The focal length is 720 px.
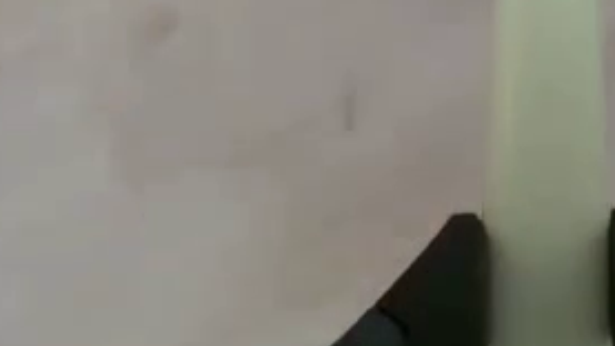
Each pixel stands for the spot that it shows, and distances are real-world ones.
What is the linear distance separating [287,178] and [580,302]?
9.8cm

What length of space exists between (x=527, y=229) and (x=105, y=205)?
120mm

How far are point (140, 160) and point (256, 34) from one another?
0.04m

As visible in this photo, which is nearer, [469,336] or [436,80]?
[469,336]

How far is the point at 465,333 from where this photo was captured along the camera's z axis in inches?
2.89

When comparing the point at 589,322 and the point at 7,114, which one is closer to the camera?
the point at 589,322

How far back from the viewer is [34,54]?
193mm

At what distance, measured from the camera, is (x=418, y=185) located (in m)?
0.18

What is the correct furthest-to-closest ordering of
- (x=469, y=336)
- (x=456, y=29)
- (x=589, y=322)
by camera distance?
(x=456, y=29) → (x=589, y=322) → (x=469, y=336)

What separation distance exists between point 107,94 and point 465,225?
4.65 inches

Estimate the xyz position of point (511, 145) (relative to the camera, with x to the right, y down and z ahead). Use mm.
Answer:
(30, -4, 104)

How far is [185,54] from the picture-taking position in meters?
0.19

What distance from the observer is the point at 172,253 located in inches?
7.45

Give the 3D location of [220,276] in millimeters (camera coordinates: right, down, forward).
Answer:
(-20, 25, 188)

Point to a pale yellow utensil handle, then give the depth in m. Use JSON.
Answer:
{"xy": [547, 38], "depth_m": 0.104}

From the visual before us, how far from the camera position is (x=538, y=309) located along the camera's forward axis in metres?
0.10

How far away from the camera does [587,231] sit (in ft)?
0.32

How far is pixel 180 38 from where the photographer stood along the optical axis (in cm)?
18.8
